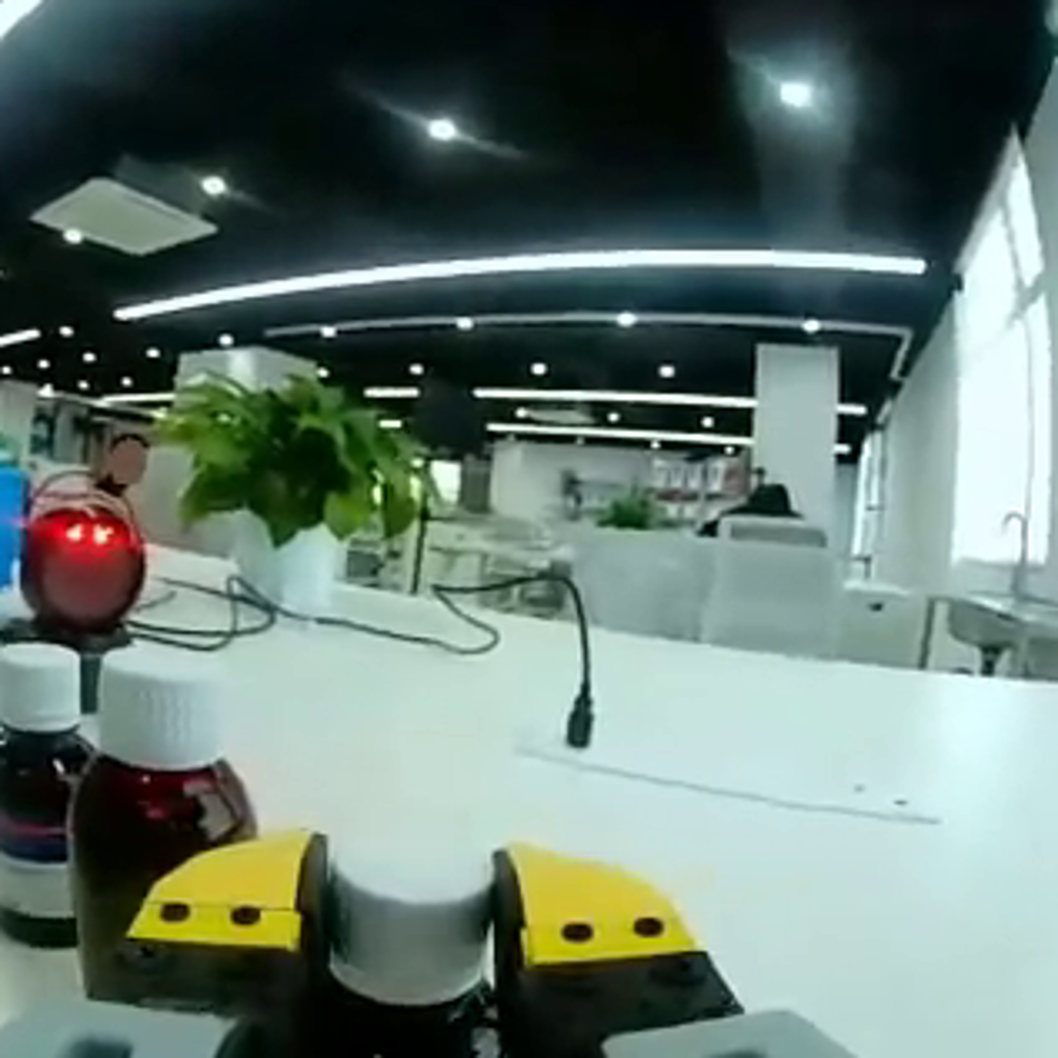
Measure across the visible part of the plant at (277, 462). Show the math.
Real size ~ 29.6 cm
Edges: (191, 462), (418, 462)
Apparent size = 418 - 191 = 227 px
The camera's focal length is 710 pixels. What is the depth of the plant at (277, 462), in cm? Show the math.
Depth = focal length * real size / apparent size = 710 * 29.6 / 227 = 92.6 cm
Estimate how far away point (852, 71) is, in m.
2.185
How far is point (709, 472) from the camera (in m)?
4.943
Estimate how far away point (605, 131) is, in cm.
297.9
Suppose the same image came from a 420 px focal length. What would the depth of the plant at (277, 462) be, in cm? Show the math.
Depth = focal length * real size / apparent size = 420 * 29.6 / 227 = 54.8 cm
